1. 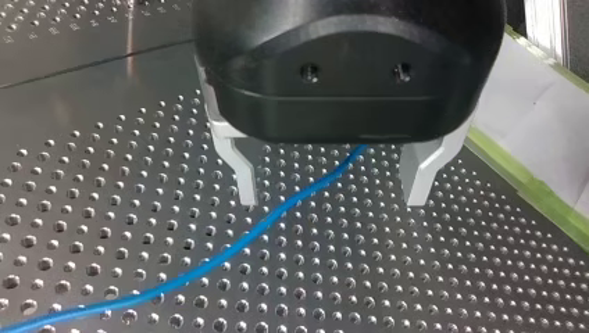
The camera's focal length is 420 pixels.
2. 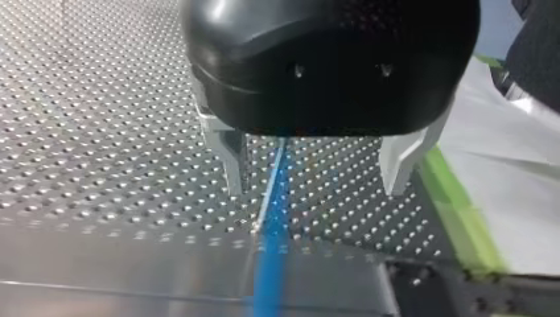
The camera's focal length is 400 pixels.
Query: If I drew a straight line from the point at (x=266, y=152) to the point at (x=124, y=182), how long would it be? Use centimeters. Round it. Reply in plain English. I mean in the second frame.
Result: distance from the point at (x=266, y=152) to the point at (x=124, y=182) is roughly 15 centimetres
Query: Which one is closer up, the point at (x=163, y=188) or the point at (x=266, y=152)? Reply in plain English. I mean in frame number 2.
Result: Looking at the point at (x=163, y=188) and the point at (x=266, y=152), what sits nearer the lens is the point at (x=163, y=188).
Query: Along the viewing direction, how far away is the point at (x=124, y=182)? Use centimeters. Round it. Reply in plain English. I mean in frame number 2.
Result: The point at (x=124, y=182) is at a depth of 37 centimetres.
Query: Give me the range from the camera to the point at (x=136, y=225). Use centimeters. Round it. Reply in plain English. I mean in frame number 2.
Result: The depth at the point at (x=136, y=225) is 34 centimetres.
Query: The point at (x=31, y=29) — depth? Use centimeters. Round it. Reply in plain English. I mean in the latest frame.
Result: The estimated depth of the point at (x=31, y=29) from the camera is 56 centimetres.
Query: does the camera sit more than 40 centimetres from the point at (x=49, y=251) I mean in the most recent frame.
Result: No.
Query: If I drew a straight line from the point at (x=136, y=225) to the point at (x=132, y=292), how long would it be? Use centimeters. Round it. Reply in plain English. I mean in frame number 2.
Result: Taking depth into account, the point at (x=136, y=225) and the point at (x=132, y=292) are 6 centimetres apart.
